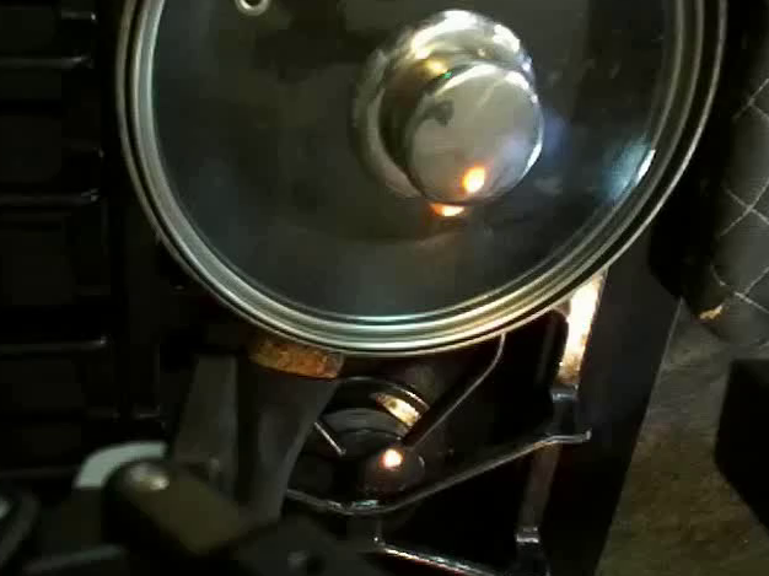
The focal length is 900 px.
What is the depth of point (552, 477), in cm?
49.5
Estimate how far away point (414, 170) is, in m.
0.270
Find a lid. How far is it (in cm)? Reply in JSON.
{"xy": [425, 38], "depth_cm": 27.5}
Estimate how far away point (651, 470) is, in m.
0.556
